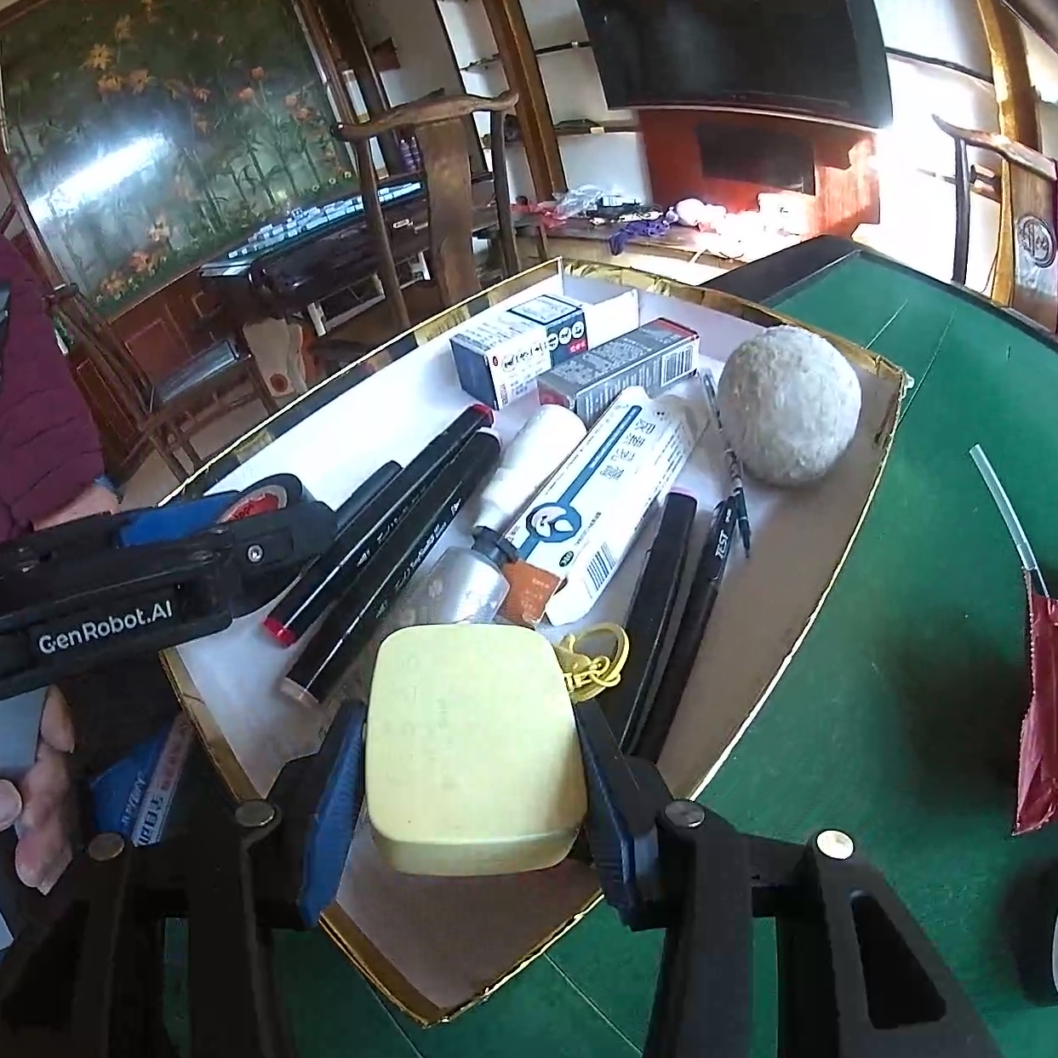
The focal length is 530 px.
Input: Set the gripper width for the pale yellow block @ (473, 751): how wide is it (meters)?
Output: About 0.042 m
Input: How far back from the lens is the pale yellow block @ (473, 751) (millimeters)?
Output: About 101 mm
